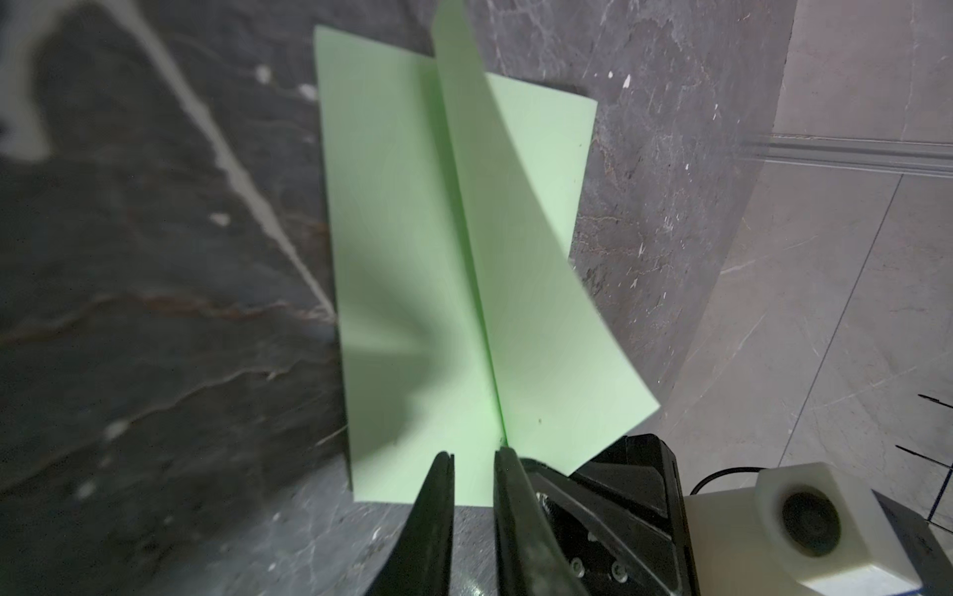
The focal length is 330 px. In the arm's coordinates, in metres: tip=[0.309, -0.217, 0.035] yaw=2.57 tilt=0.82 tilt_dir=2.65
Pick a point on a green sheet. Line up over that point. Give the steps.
Green sheet: pixel (418, 245)
Going straight down, the gripper lands at: (421, 430)
Offset right in the image ≈ 0.002 m
Offset up in the image ≈ 0.058 m
Image right, in the arm's axes = (cos(yaw), sin(yaw)) = (cos(2.57), sin(2.57)) = (-0.841, 0.541)
Image up, in the arm's axes = (-sin(yaw), cos(yaw)) = (-0.541, -0.841)
Move = offset right × image right + offset up × image up = 0.002 × (-0.841, 0.541) + 0.058 × (-0.541, -0.841) = (-0.033, -0.048) m
Target = tip + move = (0.309, -0.217) + (-0.033, -0.048) = (0.276, -0.265) m
Length of the move = √((-0.033)² + (-0.048)²) = 0.058 m
Lined up to begin with (within 0.02 m)? 0.058 ≥ 0.02, so no
